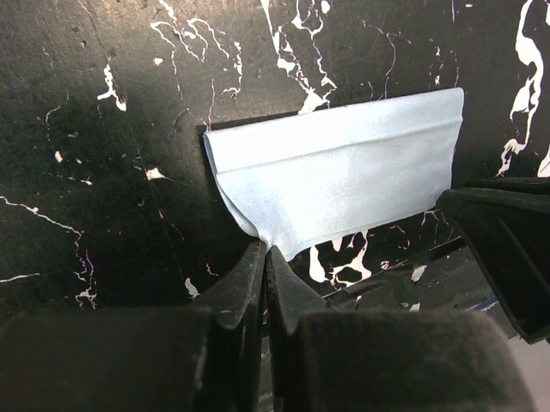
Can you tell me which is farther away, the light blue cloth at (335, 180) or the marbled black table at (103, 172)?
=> the light blue cloth
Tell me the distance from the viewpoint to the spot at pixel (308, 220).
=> 17.0 centimeters
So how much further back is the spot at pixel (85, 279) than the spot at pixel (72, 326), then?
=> 10.9 centimeters
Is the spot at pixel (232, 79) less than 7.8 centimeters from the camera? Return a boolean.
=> false
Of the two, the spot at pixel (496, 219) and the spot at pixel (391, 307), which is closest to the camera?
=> the spot at pixel (496, 219)
